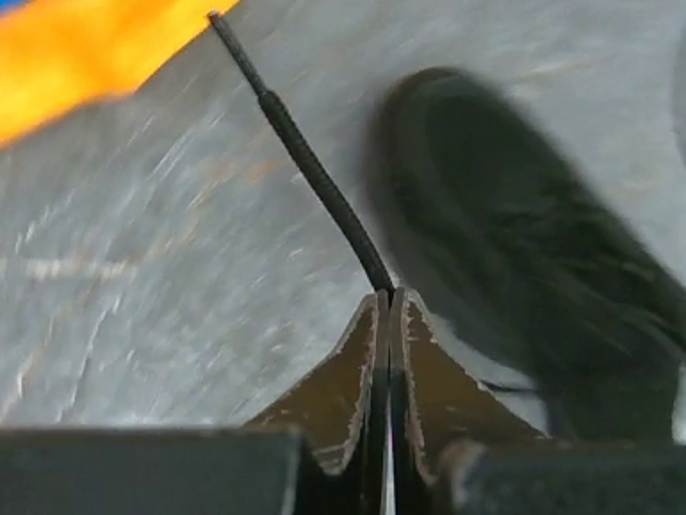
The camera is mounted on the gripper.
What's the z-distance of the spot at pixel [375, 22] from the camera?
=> 0.371 metres
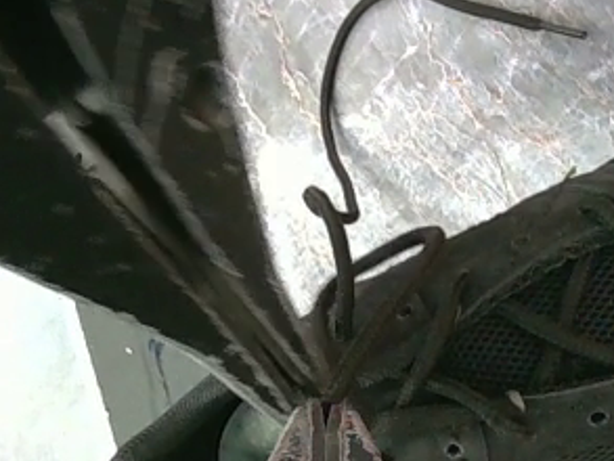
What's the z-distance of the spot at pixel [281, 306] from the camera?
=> 0.139 metres
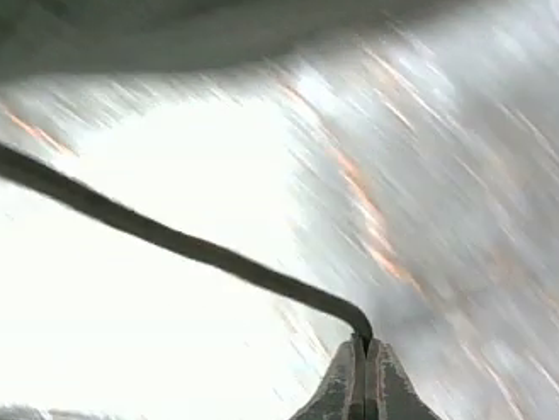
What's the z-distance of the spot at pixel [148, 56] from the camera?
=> 0.143 metres
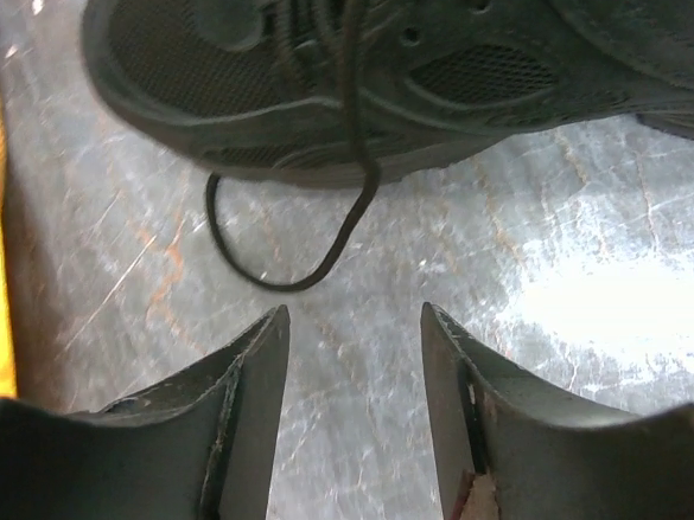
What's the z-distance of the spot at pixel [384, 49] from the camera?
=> 0.100 metres
